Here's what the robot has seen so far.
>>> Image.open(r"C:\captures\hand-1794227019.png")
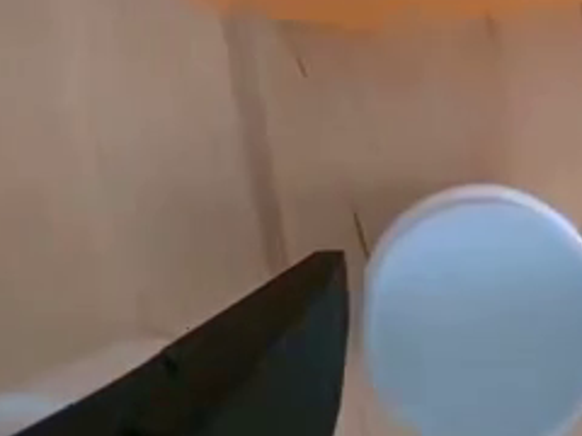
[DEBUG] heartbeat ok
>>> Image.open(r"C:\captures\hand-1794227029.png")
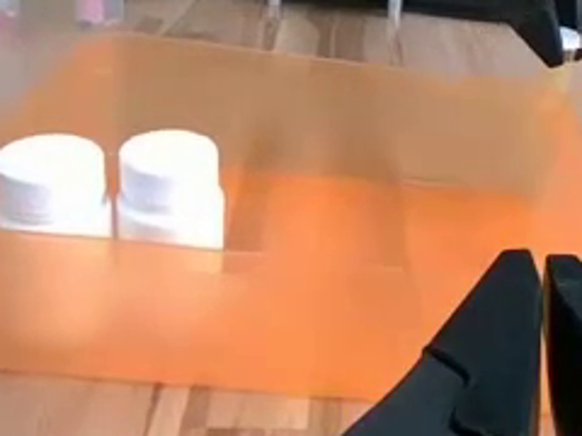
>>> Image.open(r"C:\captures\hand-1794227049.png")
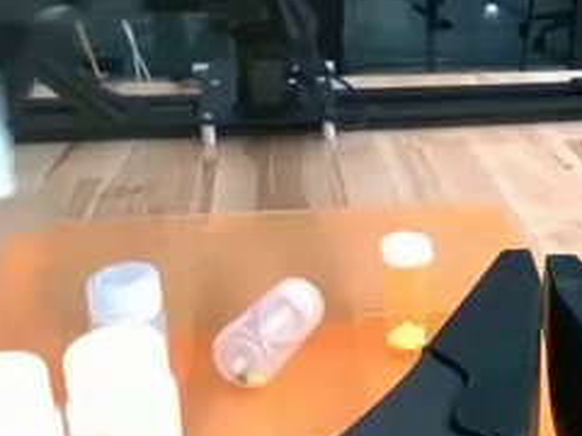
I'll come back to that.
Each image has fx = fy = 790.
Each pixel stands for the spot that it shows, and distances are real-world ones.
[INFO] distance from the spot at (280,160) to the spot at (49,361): 31.0 centimeters.
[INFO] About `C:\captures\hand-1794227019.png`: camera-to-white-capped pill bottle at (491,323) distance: 10.8 centimeters.
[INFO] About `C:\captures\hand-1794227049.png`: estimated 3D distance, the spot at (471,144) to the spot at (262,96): 20.4 centimeters.
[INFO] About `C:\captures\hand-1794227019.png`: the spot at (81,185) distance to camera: 19.7 centimeters.
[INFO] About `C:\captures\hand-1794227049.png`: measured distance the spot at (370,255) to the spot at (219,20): 34.4 centimeters.
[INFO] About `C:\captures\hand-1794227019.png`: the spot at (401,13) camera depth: 17.6 centimeters.
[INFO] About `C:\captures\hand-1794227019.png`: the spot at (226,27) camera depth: 18.9 centimeters.
